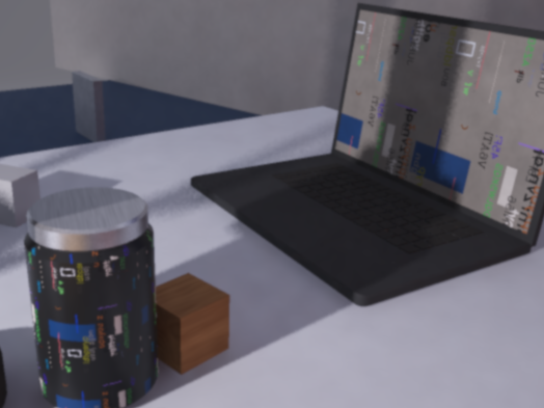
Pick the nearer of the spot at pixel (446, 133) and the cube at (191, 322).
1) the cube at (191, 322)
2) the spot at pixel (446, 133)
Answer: 1) the cube at (191, 322)
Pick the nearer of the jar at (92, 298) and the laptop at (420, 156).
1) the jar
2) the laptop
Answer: 1) the jar
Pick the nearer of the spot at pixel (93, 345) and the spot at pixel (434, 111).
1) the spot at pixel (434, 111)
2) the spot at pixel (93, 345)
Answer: 2) the spot at pixel (93, 345)
